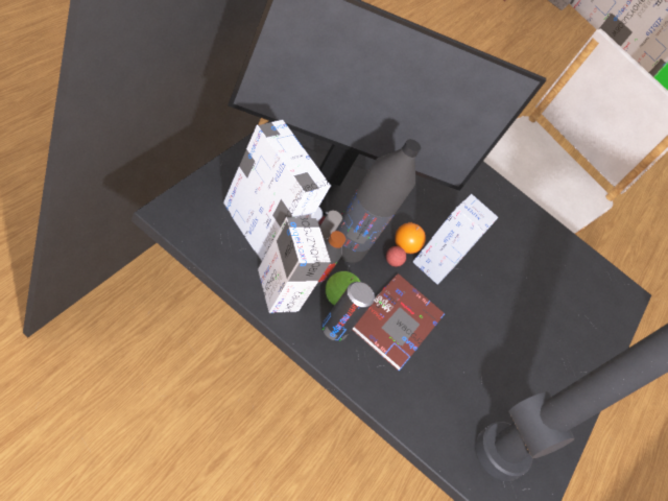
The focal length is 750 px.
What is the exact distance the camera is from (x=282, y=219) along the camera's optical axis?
4.494ft

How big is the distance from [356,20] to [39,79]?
156.2 cm

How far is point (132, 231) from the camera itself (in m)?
2.054

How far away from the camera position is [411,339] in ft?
4.858

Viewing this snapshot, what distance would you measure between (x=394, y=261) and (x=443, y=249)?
0.104 meters

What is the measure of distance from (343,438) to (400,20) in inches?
49.55

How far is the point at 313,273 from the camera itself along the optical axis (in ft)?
4.349

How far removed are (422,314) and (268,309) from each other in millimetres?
328

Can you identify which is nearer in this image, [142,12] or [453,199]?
[142,12]

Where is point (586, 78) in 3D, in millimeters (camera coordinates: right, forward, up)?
(820, 2445, 559)

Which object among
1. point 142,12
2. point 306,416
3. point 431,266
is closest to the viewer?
point 142,12

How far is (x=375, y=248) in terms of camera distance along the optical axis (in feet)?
5.257

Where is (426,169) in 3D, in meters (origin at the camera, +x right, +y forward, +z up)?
(0.195, 1.583, 0.170)

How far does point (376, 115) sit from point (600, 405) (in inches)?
26.76

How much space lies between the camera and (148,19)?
1.376 m

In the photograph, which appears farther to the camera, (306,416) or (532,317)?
(306,416)

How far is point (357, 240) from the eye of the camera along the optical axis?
1.495m

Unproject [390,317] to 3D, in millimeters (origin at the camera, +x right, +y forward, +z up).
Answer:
(113, 1493, -134)

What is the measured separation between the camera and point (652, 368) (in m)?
1.144

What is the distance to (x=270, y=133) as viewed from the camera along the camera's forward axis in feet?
4.428

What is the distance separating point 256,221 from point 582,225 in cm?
134.5

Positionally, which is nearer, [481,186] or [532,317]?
[532,317]

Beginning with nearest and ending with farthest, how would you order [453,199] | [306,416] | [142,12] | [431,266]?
[142,12] < [431,266] < [453,199] < [306,416]
